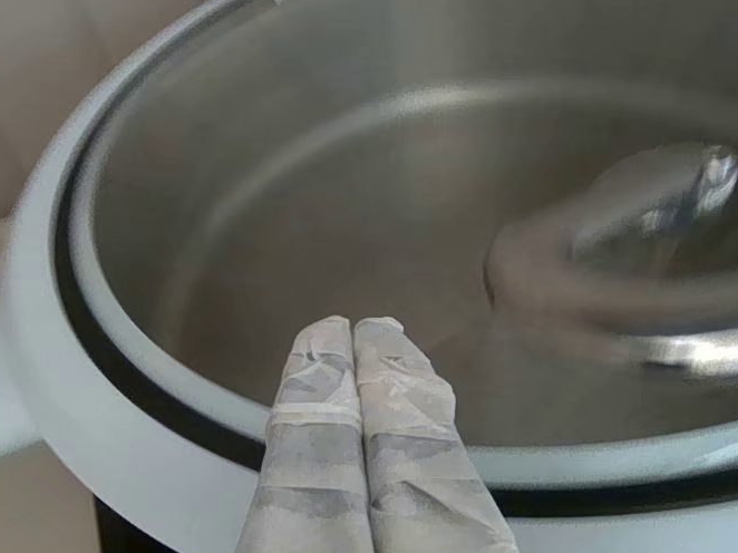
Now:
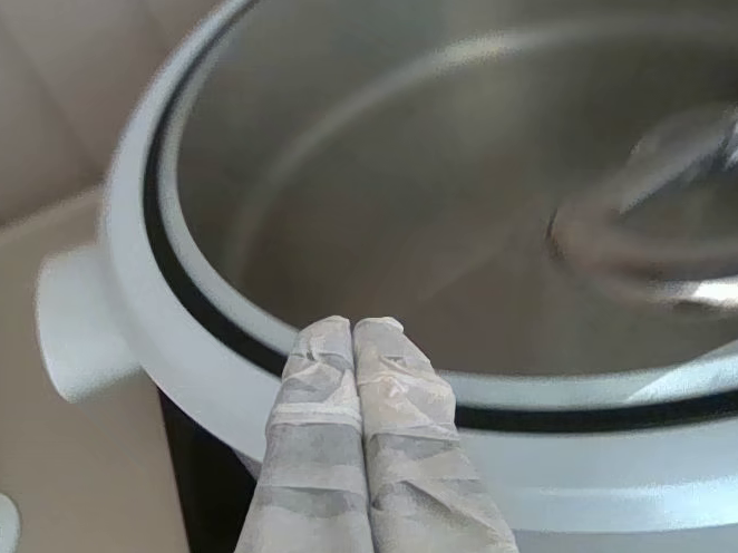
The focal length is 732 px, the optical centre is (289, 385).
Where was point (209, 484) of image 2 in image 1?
[135, 542]
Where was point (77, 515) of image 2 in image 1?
out of view
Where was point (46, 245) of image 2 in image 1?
out of view
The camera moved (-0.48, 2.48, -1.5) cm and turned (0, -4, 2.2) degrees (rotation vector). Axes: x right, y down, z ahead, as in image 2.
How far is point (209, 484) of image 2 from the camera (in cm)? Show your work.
In image 1: (135, 542)
Lens distortion: small
Without the rotation = (135, 542) rotated by (0, 4, -2.2) degrees = (194, 545)
Disparity in y = 545 - 484 = 61 px
Pixels from centre = 545 - 385 = 160 px
Depth = (focal length × move down - pixels from centre × move ahead) / disparity = (732 × 2.48 - 160 × (-1.5)) / 61 = (1815.36 - (-240)) / 61 = 2055.36 / 61 = 33.7 cm
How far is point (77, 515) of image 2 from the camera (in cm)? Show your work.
In image 1: out of view, so can't triangulate
Depth ≈ 35.1 cm
